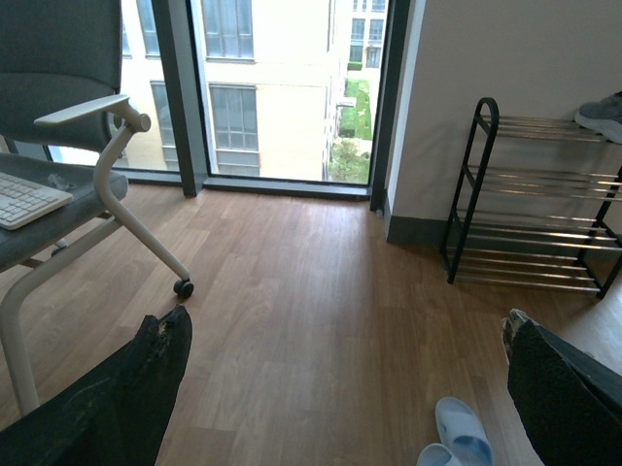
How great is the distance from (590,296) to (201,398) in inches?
41.64

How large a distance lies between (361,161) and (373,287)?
2.453ft

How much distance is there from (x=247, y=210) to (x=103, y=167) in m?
0.74

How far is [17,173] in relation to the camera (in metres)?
0.84

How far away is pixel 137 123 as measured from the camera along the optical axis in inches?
29.40

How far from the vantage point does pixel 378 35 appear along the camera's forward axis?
4.636 ft

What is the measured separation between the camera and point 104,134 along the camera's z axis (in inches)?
33.79

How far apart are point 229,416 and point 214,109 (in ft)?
4.42

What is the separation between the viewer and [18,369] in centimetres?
71.2

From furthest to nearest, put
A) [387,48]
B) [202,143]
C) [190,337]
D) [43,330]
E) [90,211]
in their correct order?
[202,143], [387,48], [43,330], [90,211], [190,337]

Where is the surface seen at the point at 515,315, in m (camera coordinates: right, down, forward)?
(0.051, 0.019, 0.096)

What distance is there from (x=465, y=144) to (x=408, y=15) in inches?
17.43

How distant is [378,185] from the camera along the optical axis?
1493 millimetres

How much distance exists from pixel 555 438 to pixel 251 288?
104.3cm

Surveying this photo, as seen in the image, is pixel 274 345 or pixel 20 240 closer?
pixel 20 240

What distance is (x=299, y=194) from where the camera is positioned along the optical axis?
1607 mm

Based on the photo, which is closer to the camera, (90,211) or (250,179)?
(90,211)

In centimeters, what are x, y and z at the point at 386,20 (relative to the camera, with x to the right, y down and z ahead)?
(25.4, -73.2, 129.5)

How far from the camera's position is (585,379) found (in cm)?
7.4

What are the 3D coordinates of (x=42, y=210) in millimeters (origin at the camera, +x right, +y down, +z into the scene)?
(-491, -51, 703)

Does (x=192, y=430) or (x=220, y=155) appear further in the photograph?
(x=220, y=155)

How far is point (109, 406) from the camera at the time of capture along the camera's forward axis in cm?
6.6

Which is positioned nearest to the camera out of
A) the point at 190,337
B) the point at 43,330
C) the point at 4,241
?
the point at 190,337
